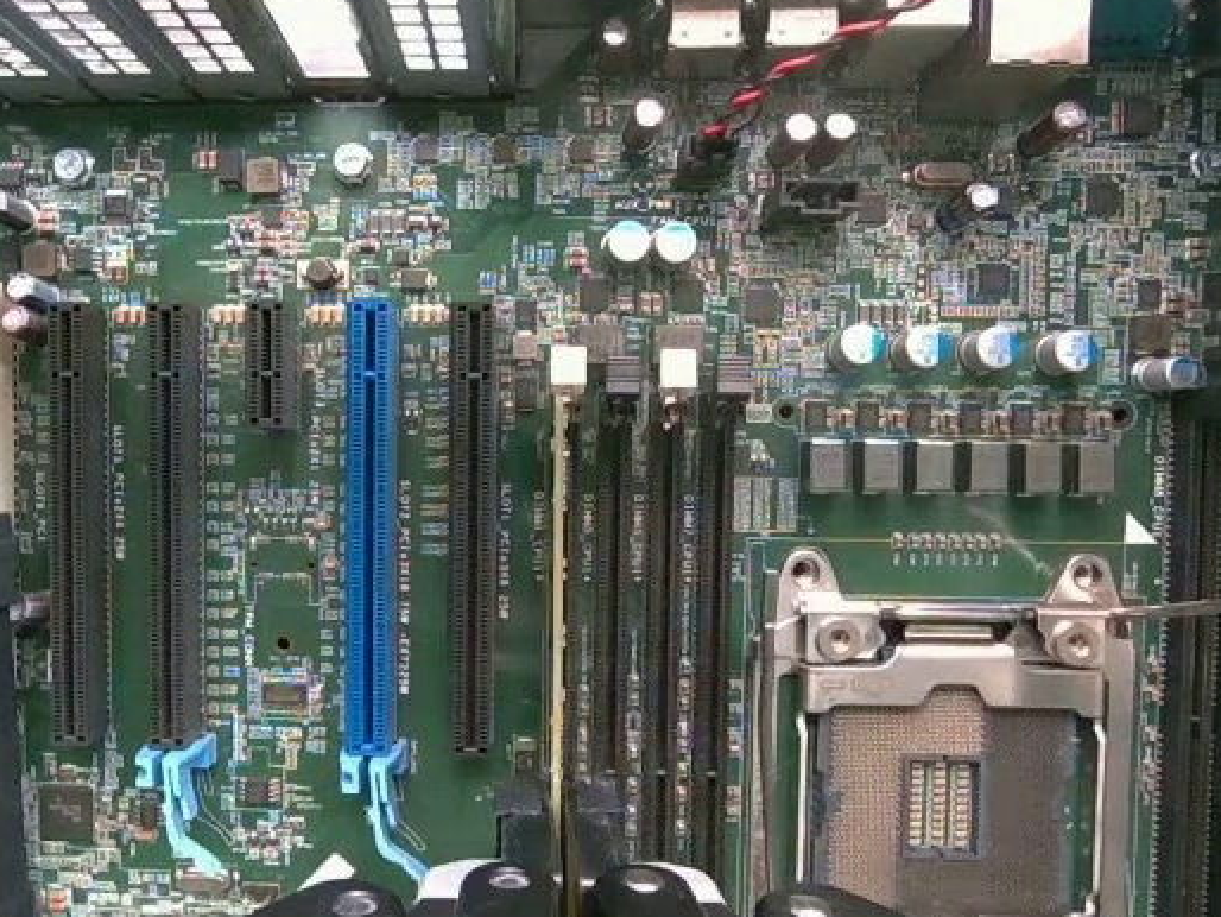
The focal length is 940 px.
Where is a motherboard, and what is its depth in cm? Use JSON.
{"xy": [298, 262], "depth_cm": 19.2}
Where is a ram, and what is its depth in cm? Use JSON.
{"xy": [559, 621], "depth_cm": 18.7}
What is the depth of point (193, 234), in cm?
19.3
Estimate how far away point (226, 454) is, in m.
0.194
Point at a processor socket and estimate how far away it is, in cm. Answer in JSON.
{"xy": [939, 766], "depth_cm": 18.7}
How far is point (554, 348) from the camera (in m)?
0.173
